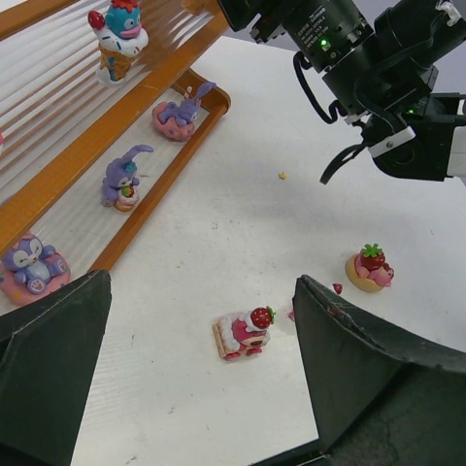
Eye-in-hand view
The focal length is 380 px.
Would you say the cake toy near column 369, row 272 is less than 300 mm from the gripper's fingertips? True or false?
False.

